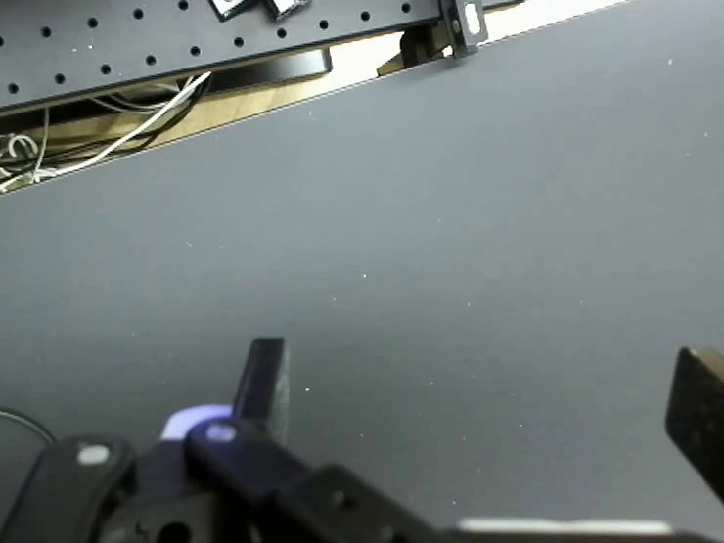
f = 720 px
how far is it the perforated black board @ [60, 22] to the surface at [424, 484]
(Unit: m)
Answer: Around 0.440 metres, point to point.
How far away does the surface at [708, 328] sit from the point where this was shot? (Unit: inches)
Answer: I'd say 24.6 inches.
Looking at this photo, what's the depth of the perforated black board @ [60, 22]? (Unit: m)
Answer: Depth: 0.474 metres.
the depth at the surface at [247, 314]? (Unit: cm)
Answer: Somewhere near 54.2 centimetres.
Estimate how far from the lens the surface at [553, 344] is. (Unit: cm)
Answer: Close to 59.8 centimetres.
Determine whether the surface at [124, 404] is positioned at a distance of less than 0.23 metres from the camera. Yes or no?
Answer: No.
